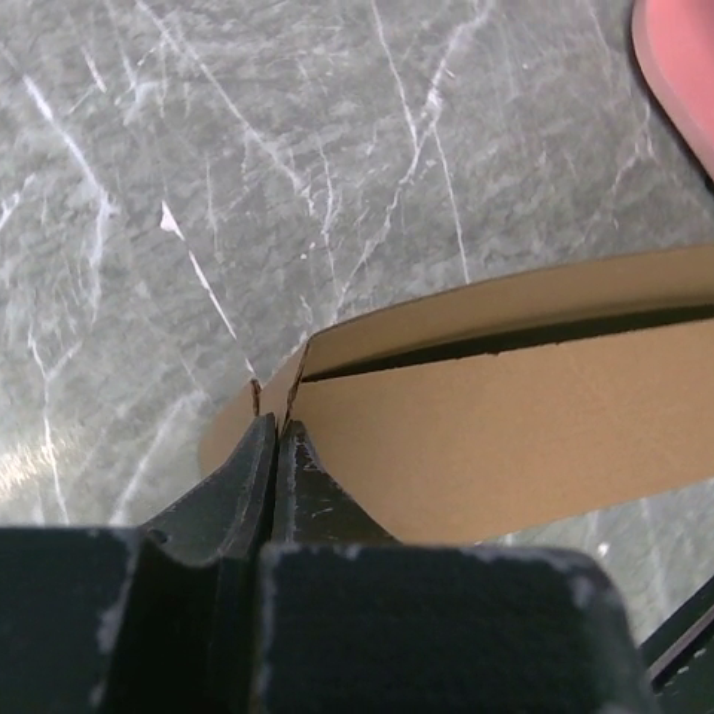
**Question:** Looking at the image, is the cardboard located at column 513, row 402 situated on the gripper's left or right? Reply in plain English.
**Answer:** Right, as far as I can tell.

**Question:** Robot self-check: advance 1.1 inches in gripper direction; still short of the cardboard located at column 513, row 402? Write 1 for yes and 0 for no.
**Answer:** 1

